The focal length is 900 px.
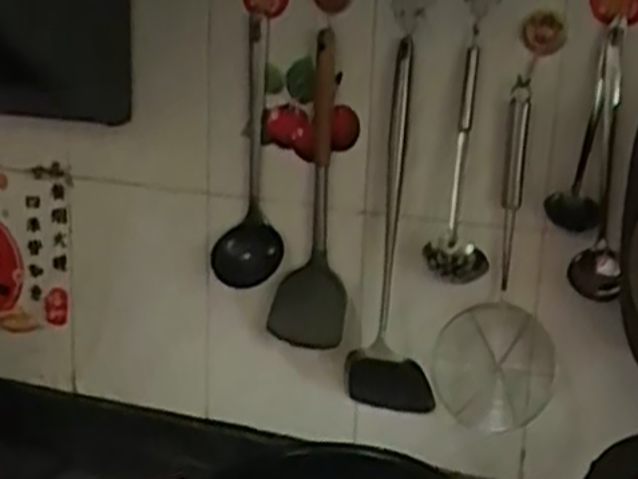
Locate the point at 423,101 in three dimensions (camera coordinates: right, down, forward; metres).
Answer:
(0.114, -0.152, 0.980)

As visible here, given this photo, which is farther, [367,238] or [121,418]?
[121,418]

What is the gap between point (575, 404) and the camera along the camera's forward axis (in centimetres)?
98.1

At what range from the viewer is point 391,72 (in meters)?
1.029

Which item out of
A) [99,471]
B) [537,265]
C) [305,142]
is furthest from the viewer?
[99,471]

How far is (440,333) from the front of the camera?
999 mm

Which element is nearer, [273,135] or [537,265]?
[537,265]

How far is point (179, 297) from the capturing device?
1.234 m

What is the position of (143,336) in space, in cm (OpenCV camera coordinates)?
(-24.0, 13.3, 123.8)

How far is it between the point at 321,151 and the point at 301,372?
26.9 cm

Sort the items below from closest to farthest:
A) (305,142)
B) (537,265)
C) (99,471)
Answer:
(537,265)
(305,142)
(99,471)

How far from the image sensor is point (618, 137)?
89.5 centimetres

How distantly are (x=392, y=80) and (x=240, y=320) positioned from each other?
34.9cm

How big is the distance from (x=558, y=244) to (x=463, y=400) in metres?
0.199

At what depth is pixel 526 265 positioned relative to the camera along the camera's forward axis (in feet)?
3.164

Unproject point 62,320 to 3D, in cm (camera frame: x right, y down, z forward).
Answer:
(-35.4, 11.2, 125.1)

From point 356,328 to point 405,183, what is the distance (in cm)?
18.1

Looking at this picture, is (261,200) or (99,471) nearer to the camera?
(261,200)

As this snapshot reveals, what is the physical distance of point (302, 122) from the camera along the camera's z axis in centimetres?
106.3

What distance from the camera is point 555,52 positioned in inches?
36.21

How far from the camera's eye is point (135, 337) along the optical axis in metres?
1.221

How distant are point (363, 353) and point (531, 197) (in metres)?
0.257

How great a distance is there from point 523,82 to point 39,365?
784mm
